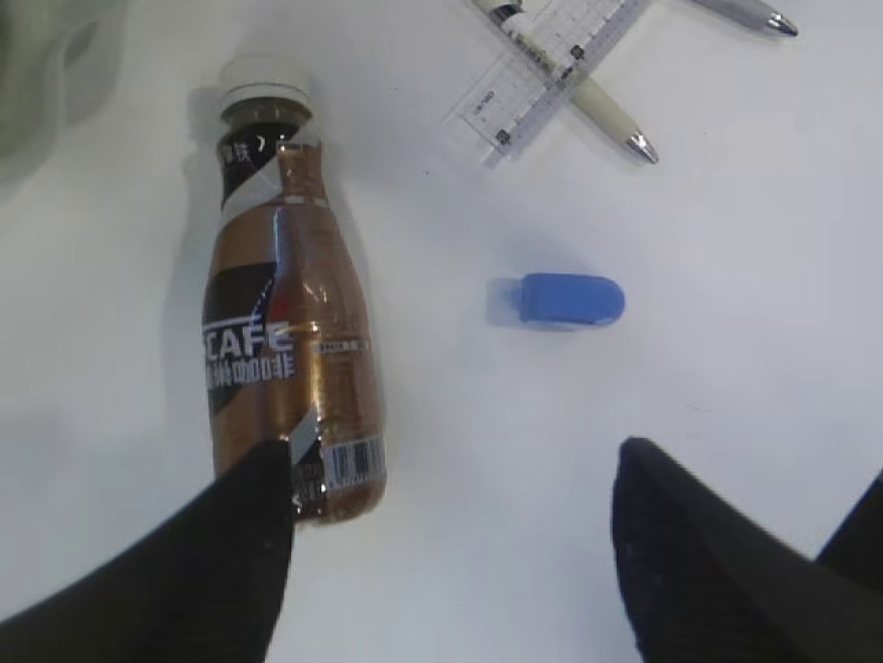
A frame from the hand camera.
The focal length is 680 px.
So how far away from us is the ruler near x=547, y=71 in this picture? (in cm) Return JSON.
=> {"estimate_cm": 29.2}
How far must the end effector travel sideways and vertically to aim directly at the ruler near x=547, y=71? (in cm) Return JSON. Positive means left and up.
=> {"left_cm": -4.1, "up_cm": 6.3}
